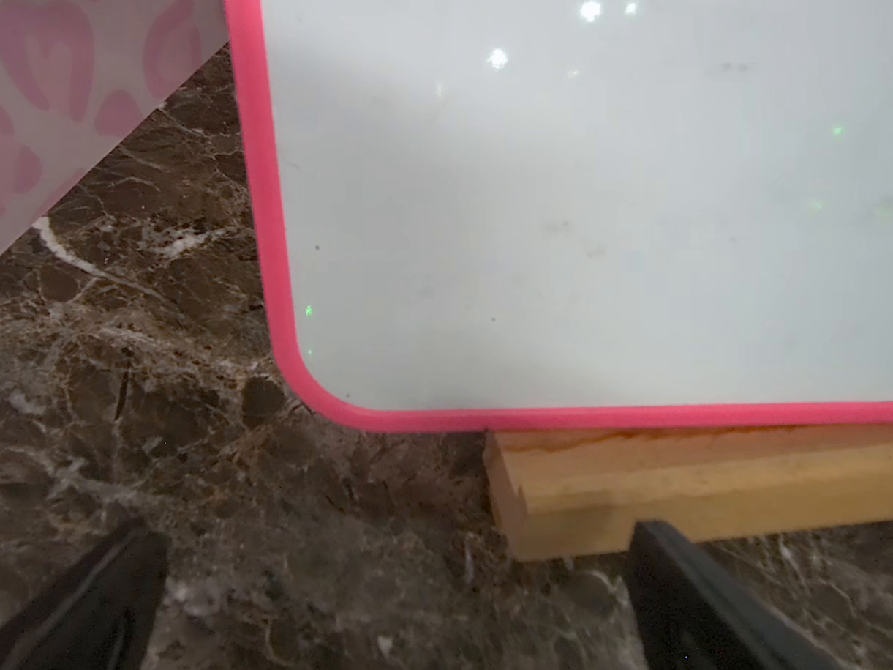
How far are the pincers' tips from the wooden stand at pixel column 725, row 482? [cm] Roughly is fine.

7 cm away.

